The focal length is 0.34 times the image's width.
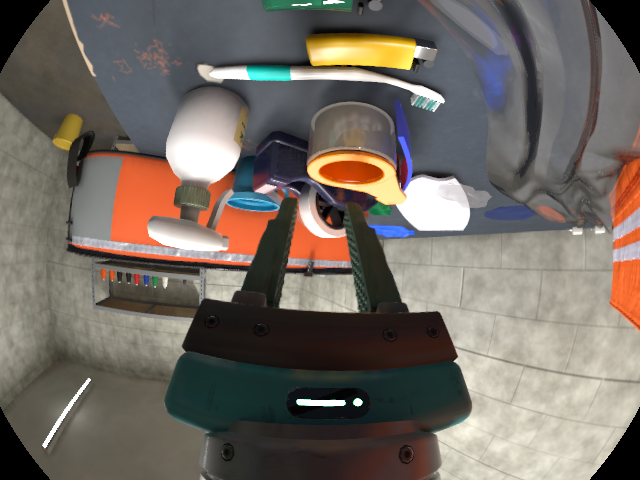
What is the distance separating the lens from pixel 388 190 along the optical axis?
9.00 inches

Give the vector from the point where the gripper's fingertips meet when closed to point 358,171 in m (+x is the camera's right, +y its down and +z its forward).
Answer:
(0.041, -0.051, 0.059)

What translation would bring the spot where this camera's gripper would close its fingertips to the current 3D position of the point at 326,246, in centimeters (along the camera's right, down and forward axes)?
(1.2, 3.7, 27.5)

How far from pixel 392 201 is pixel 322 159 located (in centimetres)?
13.9

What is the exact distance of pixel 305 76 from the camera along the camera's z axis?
12.4 cm

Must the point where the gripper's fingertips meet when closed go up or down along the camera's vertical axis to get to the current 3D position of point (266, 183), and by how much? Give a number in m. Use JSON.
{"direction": "up", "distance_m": 0.036}

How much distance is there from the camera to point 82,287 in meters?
1.370

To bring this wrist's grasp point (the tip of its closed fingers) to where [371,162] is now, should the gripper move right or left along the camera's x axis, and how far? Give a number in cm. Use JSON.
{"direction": "right", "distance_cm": 4.1}

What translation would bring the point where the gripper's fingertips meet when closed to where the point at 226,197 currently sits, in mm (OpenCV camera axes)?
(-87, -16, 18)

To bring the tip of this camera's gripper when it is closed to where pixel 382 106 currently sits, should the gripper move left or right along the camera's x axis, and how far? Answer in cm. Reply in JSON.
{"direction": "right", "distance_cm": 5.5}

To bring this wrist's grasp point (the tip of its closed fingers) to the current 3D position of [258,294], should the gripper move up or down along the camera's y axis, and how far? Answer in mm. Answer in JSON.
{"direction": "down", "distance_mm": 43}

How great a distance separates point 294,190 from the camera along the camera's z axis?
11.10 inches

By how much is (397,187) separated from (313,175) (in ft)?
0.292

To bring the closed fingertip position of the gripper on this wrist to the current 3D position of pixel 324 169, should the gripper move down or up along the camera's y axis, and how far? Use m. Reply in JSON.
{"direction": "up", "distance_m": 0.048}

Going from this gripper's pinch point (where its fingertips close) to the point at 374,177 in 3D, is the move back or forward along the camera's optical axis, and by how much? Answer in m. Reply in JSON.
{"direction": "forward", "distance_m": 0.046}

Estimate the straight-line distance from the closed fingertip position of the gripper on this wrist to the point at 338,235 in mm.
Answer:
124

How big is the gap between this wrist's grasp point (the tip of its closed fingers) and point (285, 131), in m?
0.119

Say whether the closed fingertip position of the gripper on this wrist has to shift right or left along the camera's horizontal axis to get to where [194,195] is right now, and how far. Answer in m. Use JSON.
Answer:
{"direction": "left", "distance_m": 0.099}

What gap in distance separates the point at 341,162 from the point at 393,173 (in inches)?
2.66

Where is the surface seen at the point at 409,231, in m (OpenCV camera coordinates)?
(0.377, -0.036, 0.862)
